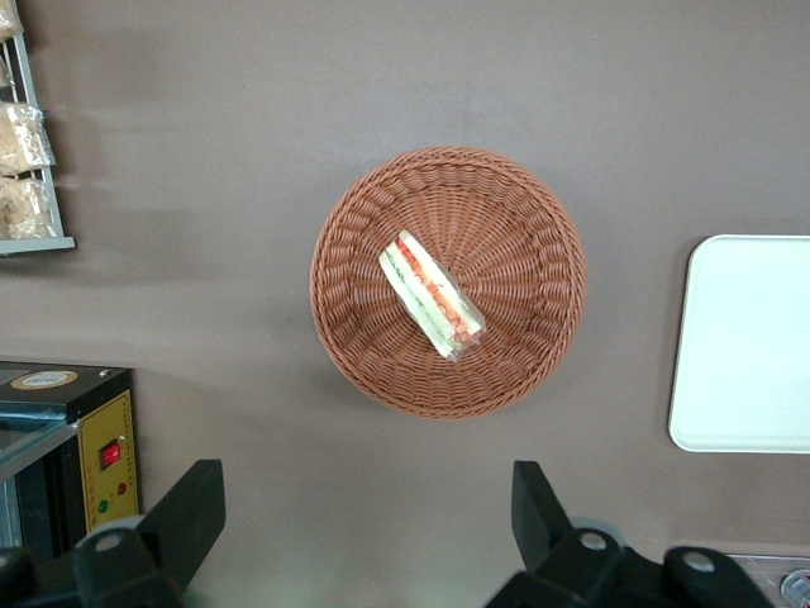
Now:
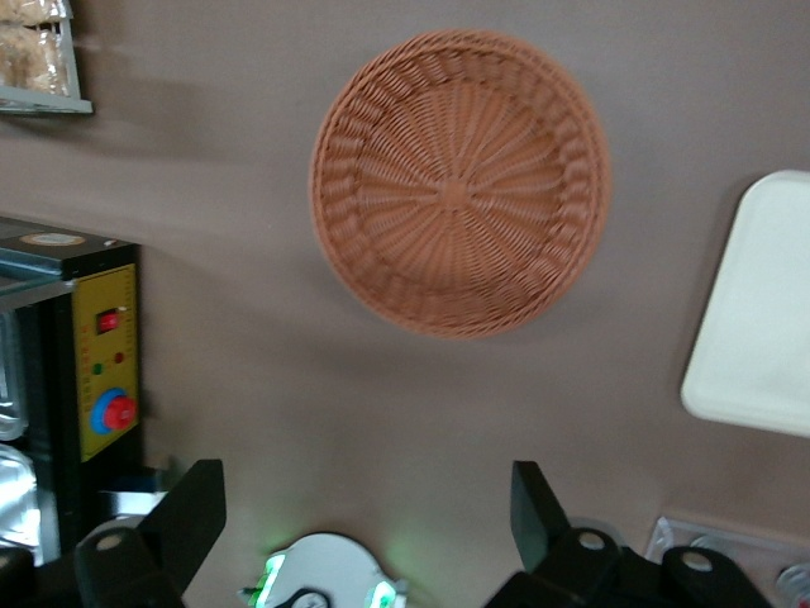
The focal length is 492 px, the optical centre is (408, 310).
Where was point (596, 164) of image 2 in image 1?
[571, 245]
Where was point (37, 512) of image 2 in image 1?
out of view
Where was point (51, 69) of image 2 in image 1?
[36, 214]
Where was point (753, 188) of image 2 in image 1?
[698, 249]
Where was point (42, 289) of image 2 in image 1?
[50, 438]
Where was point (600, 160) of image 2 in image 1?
[574, 242]
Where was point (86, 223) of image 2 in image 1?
[74, 355]
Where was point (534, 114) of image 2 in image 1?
[506, 209]
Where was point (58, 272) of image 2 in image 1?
[63, 417]
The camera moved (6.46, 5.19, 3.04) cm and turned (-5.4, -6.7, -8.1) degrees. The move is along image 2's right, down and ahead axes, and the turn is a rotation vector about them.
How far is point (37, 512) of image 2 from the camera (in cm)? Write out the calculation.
Same point in image 1: out of view, so can't triangulate
Depth ≈ 60.2 cm
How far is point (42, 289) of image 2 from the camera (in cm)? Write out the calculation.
Same point in image 1: (50, 438)
Lens distortion: small
Without the rotation = (50, 438) rotated by (5.4, 6.7, 8.1) degrees = (126, 339)
Parallax in x = 126 - 42 = 84 px
Pixels from centre = 126 - 408 = -282 px
Depth = (focal length × move right - pixels from centre × move ahead) / parallax = (492 × 6.46 - (-282) × 3.04) / 84 = (3178.32 - (-857.28)) / 84 = 4035.6 / 84 = 48.0 cm
